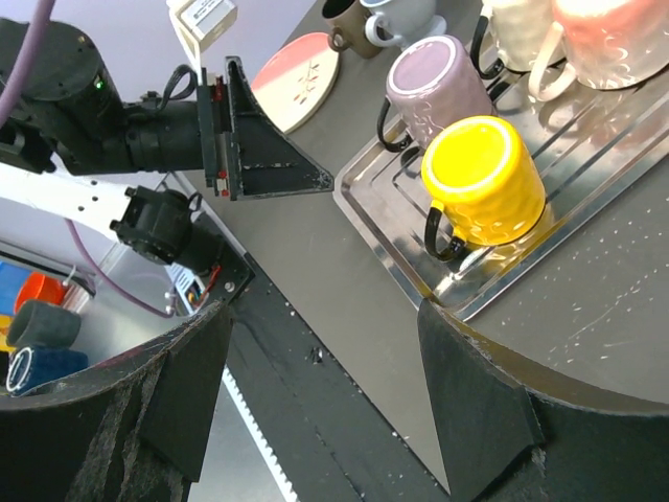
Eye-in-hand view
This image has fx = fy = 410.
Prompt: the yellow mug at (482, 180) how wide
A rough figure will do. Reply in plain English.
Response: It measures about 0.08 m.

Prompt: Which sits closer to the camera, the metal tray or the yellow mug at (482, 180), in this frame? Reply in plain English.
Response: The yellow mug is the nearer one.

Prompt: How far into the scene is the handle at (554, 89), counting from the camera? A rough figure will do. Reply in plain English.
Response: Estimated at 0.39 m.

